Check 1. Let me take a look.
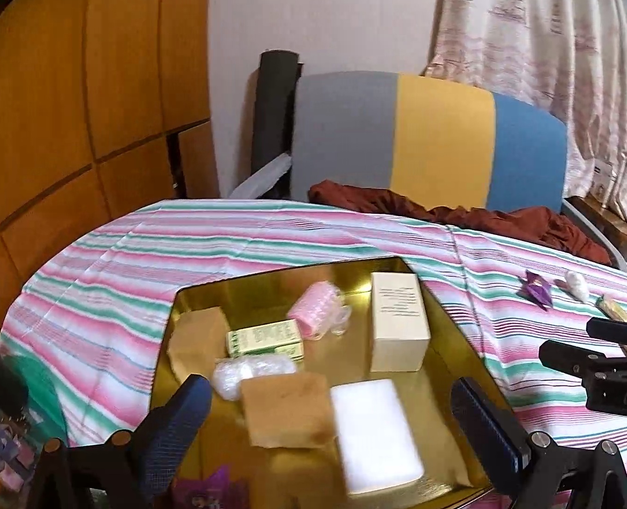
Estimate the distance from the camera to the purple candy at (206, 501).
13 cm or so.

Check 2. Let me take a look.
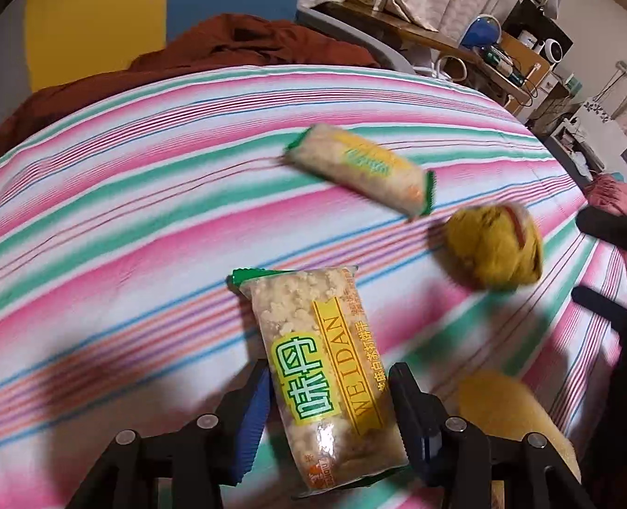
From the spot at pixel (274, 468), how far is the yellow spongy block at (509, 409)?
It comes to 11 cm.

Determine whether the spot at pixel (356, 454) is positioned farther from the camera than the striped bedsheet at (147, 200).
No

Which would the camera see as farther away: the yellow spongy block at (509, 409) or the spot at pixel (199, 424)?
The yellow spongy block at (509, 409), I'd say.

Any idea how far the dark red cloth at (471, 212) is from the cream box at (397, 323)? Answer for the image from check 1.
~41 cm

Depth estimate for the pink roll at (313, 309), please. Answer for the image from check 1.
I'd estimate 30 cm.

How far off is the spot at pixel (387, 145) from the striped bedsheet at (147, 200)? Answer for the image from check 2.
approx 21 cm

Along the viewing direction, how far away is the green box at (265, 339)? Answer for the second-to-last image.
Close to 26 cm.

